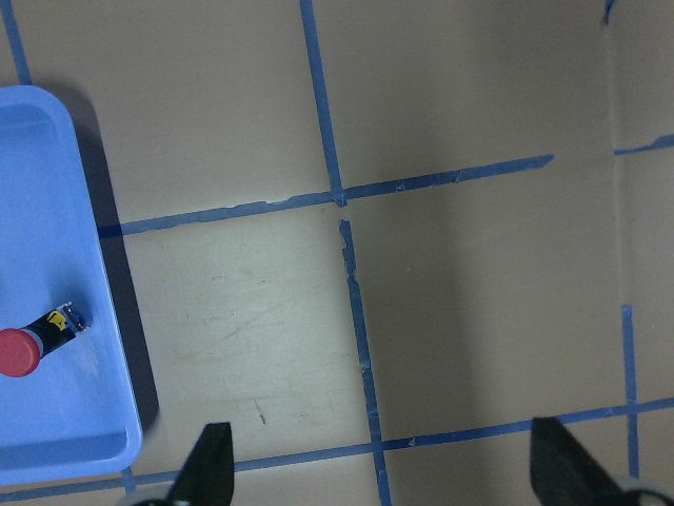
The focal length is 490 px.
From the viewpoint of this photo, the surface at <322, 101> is 40.9 centimeters away.
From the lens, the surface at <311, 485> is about 47.5 centimeters away.
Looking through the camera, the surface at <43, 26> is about 39.6 centimeters away.
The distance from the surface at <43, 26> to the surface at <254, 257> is 25.5 centimeters.
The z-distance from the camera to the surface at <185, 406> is 45.9 centimeters.
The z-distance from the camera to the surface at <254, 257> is 43.3 centimeters.
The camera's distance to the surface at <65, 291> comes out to 43.6 centimeters.
